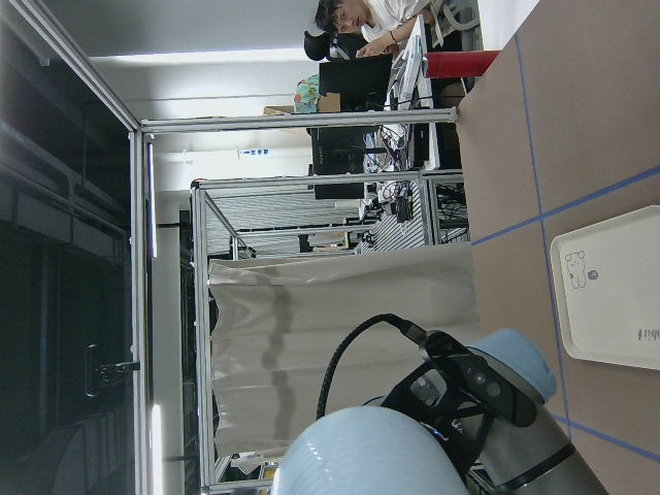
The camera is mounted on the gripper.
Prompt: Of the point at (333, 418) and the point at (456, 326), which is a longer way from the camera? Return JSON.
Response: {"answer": "point at (456, 326)"}

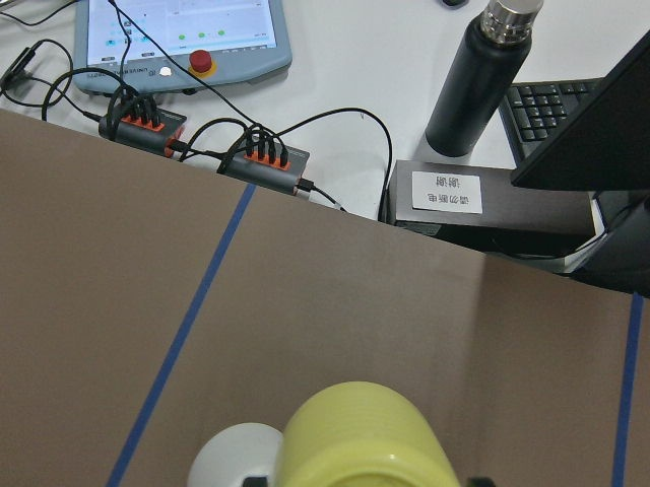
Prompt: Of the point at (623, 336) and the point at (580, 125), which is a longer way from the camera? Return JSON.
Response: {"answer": "point at (623, 336)"}

